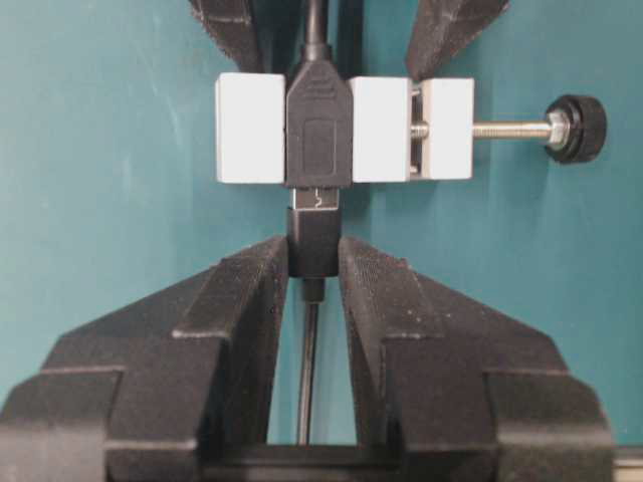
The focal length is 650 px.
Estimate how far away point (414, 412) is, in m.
0.074
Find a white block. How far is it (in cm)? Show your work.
Location: (251, 99)
Endpoints: (250, 73), (250, 183)
Size in pixels = 183 − 73 = 110 px
Actual size ≈ 2.7 cm
Depth = focal length × actual size / size in pixels = 650 × 2.7 / 110 = 16.0 cm
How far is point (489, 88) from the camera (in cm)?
18.5
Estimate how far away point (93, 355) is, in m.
0.083
